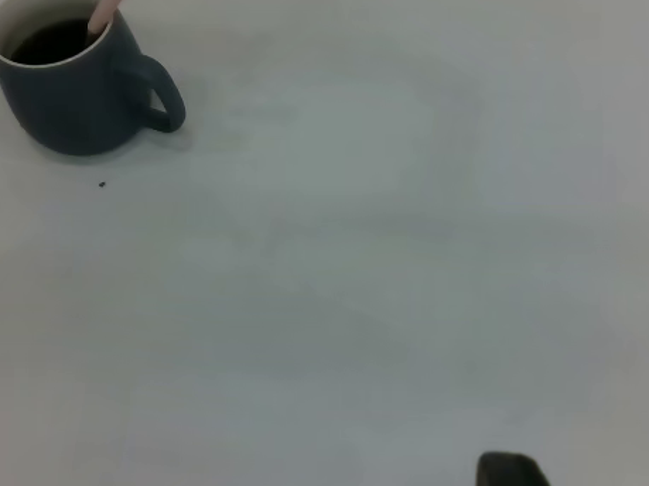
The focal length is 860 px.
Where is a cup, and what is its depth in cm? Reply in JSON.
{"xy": [77, 108], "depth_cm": 48.3}
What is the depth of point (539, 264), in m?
0.48
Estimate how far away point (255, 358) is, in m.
0.46
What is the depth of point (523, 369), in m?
0.45
